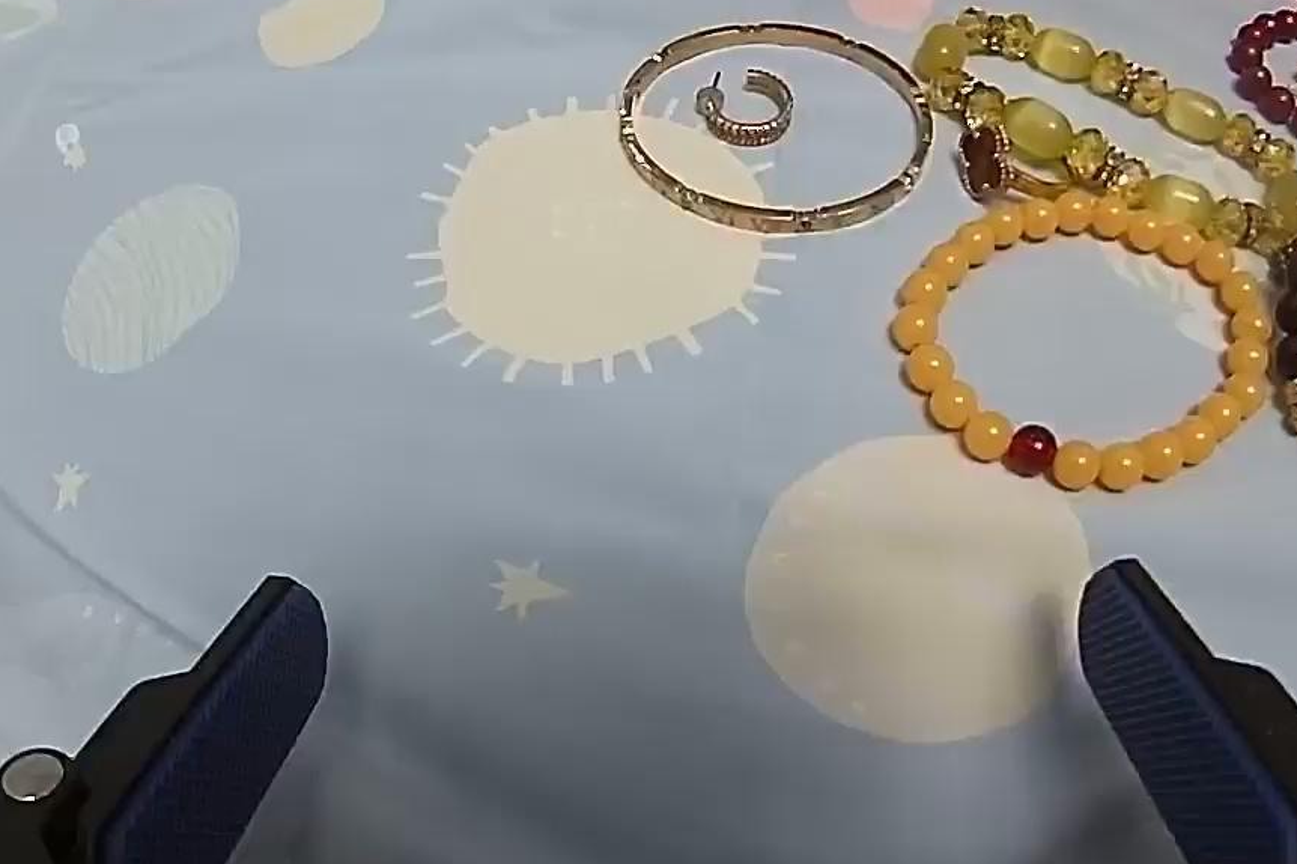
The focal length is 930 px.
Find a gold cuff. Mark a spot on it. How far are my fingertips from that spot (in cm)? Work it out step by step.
Where the fingertips would meet: at (694, 546), depth ≈ 13.1 cm
Gold cuff: at (889, 69), depth ≈ 18.5 cm
Forward = object depth - fingertip depth = 18.5 - 13.1 = 5.4 cm
Right of the fingertips ≈ 4.0 cm
Down from the fingertips ≈ -8.3 cm
Distance = √(forward² + right² + down²) = √(5.4² + 4.0² + (-8.3)²) = 10.7 cm
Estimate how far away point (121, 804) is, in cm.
6.1
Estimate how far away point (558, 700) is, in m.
0.122
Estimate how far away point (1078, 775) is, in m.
0.109
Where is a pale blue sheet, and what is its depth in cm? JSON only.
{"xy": [706, 837], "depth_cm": 10.9}
